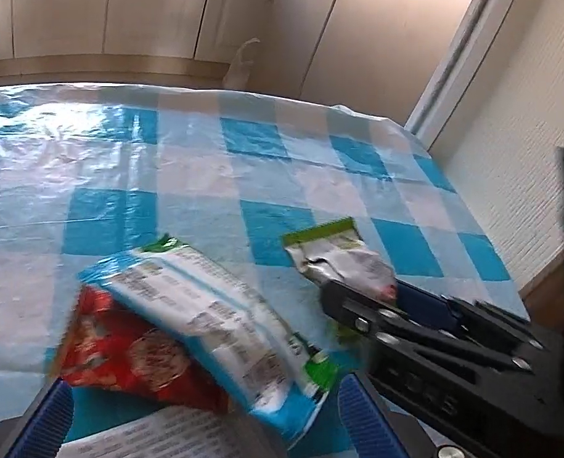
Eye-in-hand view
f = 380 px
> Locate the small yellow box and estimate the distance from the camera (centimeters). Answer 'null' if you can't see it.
null
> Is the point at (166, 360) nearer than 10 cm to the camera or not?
no
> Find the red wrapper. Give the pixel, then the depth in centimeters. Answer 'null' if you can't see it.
(137, 356), 13.8 cm
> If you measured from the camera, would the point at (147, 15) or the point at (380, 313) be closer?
point at (380, 313)
